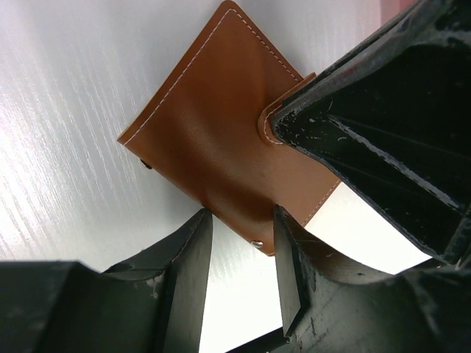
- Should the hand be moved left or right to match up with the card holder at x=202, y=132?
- Left
